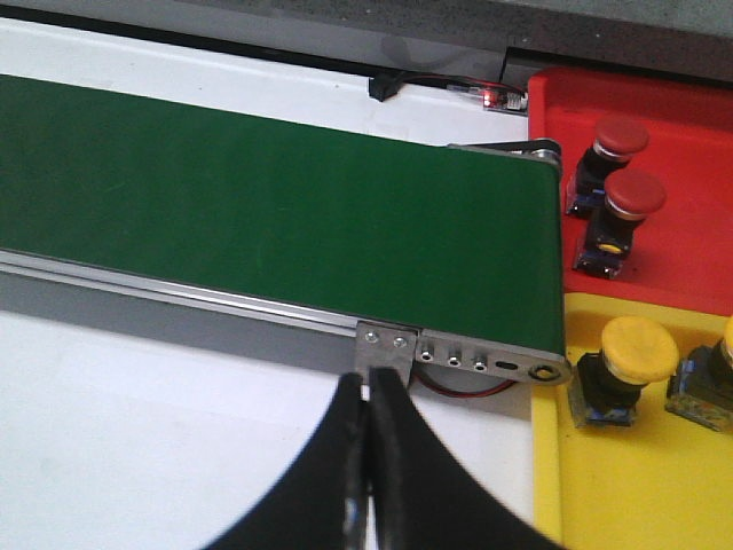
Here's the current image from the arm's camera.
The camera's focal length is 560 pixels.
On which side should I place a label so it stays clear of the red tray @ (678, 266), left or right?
left
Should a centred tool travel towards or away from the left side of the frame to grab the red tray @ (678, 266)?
away from
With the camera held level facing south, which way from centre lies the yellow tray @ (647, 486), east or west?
west
